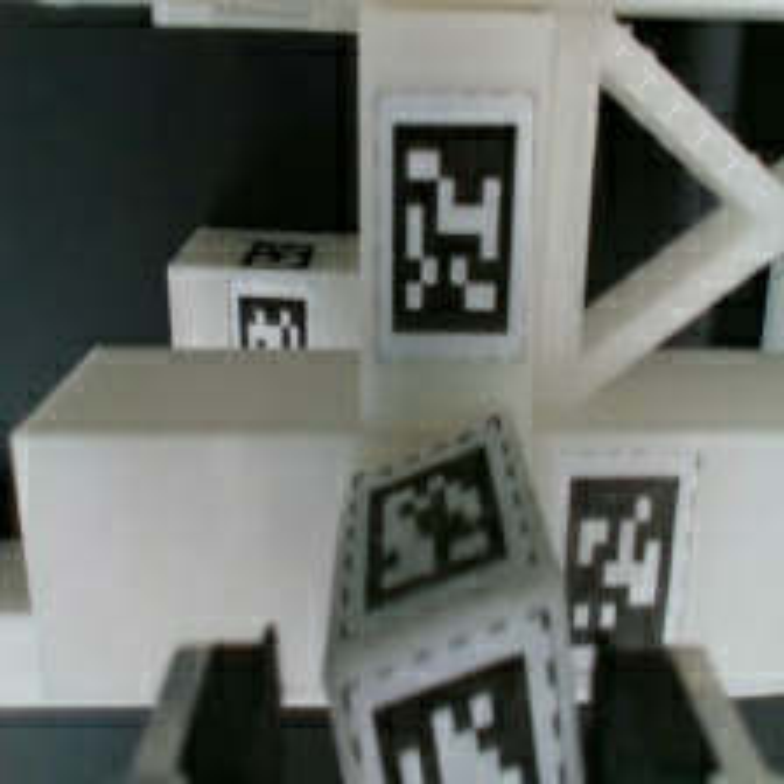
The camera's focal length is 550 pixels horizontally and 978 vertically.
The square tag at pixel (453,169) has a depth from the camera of 8.8 centimetres.
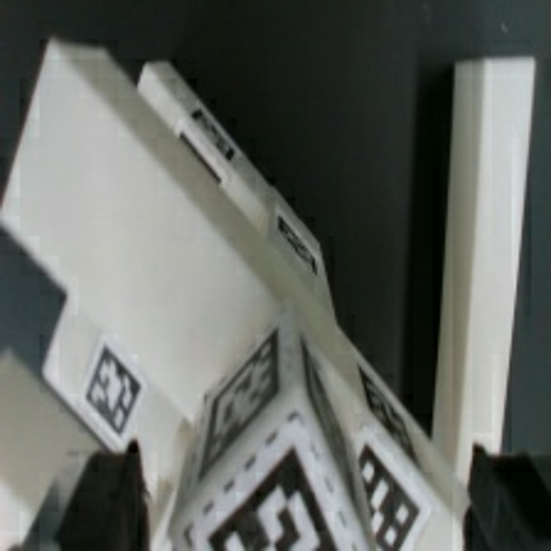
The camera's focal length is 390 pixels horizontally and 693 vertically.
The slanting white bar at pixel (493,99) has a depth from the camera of 16.1 centimetres.
